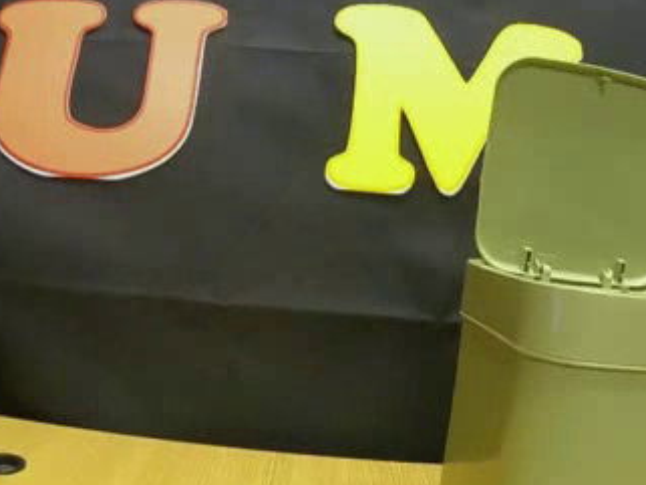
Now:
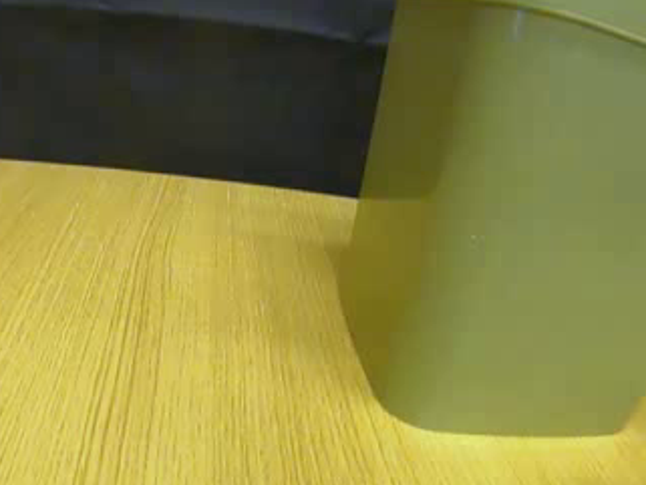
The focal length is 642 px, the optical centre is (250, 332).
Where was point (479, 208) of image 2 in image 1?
out of view
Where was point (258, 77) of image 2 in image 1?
[353, 355]
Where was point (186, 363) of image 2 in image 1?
out of view
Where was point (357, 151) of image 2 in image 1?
[442, 415]
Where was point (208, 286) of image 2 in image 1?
out of view
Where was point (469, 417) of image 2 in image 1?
out of view
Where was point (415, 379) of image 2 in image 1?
out of view
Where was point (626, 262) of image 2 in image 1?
out of view
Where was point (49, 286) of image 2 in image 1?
out of view
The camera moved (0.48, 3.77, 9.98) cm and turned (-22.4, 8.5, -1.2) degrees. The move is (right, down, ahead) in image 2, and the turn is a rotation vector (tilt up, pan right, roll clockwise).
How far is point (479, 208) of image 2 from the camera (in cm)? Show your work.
In image 1: out of view, so can't triangulate
Depth ≈ 24.3 cm
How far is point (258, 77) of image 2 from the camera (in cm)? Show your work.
In image 1: (353, 355)
Lens distortion: too large to triangulate
Depth ≈ 60.1 cm
